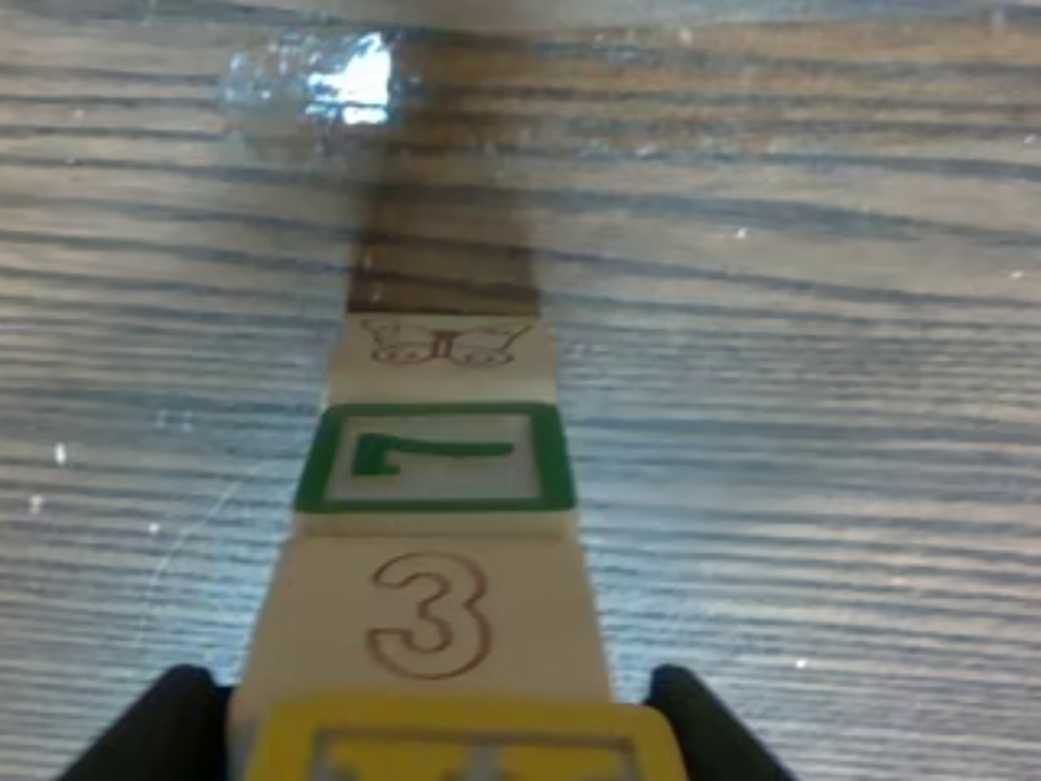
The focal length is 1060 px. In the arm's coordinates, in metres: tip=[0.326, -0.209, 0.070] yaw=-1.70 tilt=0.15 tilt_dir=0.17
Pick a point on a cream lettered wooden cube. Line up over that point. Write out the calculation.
Cream lettered wooden cube: at (411, 356)
Going straight down, the gripper lands at: (420, 416)
Error right in the picture ≈ 0.000 m
Error up in the picture ≈ 0.015 m
Picture right, in the arm's axes = (cos(yaw), sin(yaw)) = (cos(-1.70), sin(-1.70)) = (-0.129, -0.992)
Picture up, in the arm's axes = (-sin(yaw), cos(yaw)) = (0.992, -0.129)
Move = error right × picture right + error up × picture up = 0.000 × (-0.129, -0.992) + 0.015 × (0.992, -0.129) = (0.015, -0.002) m
Target = tip + move = (0.326, -0.209) + (0.015, -0.002) = (0.341, -0.211) m
Length of the move = √(0.015² + (-0.002)²) = 0.015 m
Lined up already (within 0.02 m)? 0.015 < 0.02, so yes
